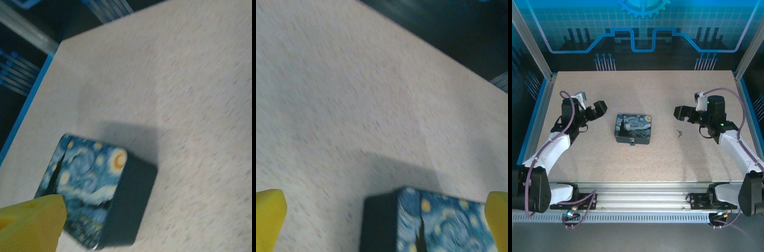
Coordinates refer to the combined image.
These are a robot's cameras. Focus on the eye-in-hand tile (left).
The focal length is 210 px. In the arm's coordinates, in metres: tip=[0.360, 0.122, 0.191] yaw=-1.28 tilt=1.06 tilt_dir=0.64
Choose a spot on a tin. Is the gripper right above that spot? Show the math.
Tin: at (88, 189)
Going straight down, the gripper lands at: (244, 224)
Offset right in the picture ≈ -0.179 m
Offset up in the picture ≈ 0.047 m
Picture right, in the arm's axes = (cos(yaw), sin(yaw)) = (cos(-1.28), sin(-1.28)) = (0.287, -0.958)
Picture up, in the arm's axes = (-sin(yaw), cos(yaw)) = (0.958, 0.287)
Move = offset right * picture right + offset up * picture up = -0.179 * (0.287, -0.958) + 0.047 * (0.958, 0.287) = (-0.006, 0.185) m
Goal = tip + move = (0.360, 0.122) + (-0.006, 0.185) = (0.354, 0.307) m
Length of the move = sqrt((-0.006)^2 + 0.185^2) = 0.185 m
Lined up (within 0.02 m)? 0.185 >= 0.02, so no
